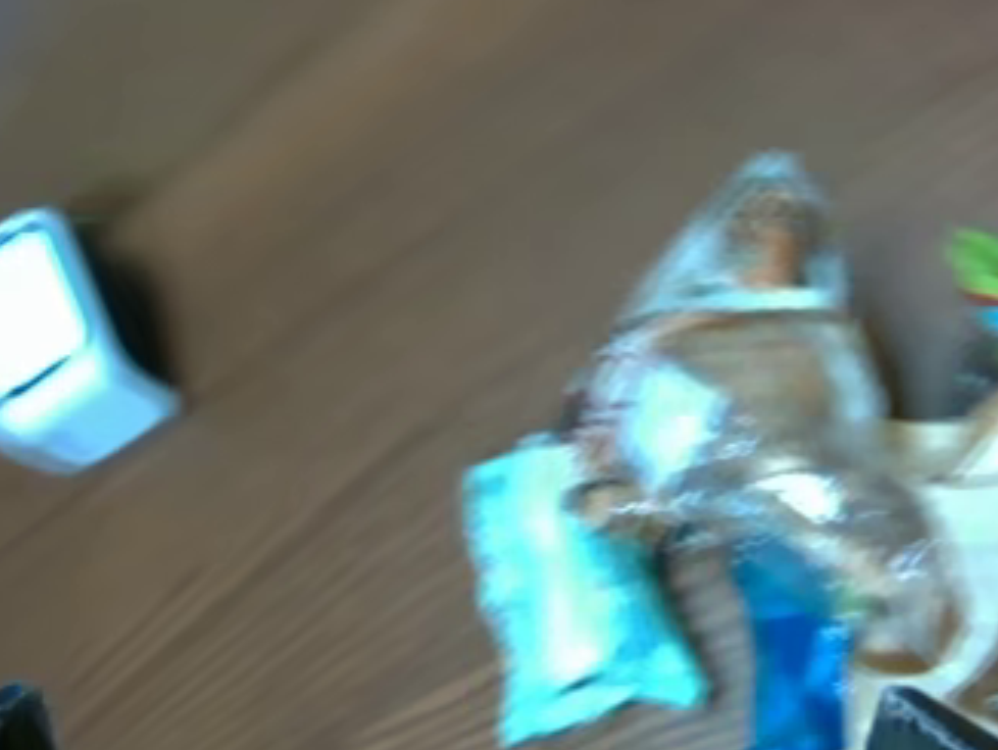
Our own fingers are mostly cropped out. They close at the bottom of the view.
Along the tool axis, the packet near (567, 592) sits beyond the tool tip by 24 centimetres.
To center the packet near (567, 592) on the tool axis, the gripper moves 4 centimetres to the right and 16 centimetres down.
